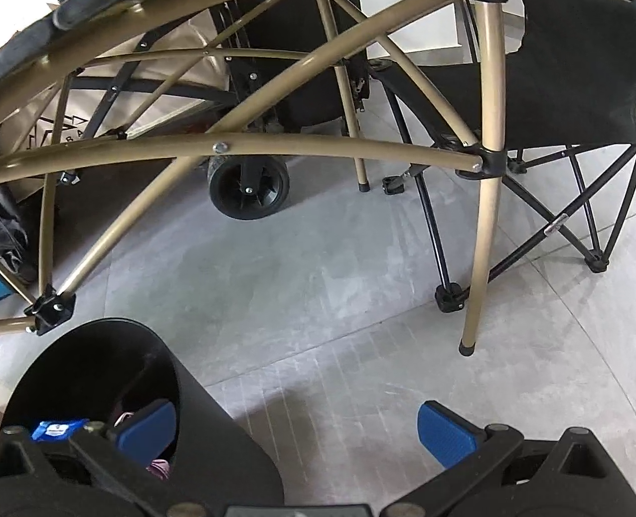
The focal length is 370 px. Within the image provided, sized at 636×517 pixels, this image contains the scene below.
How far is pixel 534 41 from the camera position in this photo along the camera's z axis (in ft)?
1.648

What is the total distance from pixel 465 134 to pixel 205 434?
0.319 m

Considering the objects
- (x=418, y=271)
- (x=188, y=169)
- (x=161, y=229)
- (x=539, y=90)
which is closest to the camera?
(x=188, y=169)

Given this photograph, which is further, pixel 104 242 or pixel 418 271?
pixel 418 271

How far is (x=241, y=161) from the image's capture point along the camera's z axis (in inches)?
27.21

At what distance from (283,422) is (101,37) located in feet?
1.567

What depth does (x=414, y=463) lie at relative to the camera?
1.307ft

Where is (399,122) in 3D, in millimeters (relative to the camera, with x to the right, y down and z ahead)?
(134, -227, 579)

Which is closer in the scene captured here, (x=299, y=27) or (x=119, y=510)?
(x=119, y=510)

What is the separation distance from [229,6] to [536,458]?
28.80 inches

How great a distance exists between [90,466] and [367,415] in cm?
44.3

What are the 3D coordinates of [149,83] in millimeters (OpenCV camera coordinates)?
(-301, -336, 586)

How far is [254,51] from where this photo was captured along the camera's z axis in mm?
521

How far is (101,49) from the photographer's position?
14.8 centimetres

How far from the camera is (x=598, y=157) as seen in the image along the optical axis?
75.9 cm

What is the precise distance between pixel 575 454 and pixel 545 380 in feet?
1.506

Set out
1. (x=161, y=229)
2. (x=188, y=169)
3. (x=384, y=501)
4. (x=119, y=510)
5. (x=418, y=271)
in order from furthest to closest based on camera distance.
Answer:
(x=161, y=229) → (x=418, y=271) → (x=384, y=501) → (x=188, y=169) → (x=119, y=510)

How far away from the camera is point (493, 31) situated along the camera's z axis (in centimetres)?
20.5

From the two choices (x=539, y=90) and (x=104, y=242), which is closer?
(x=104, y=242)

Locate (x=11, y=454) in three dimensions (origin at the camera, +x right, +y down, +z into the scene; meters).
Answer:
(-0.073, 0.043, 0.056)

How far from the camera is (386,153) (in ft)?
0.819

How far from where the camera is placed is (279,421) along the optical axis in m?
0.474

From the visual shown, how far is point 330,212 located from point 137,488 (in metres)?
0.723
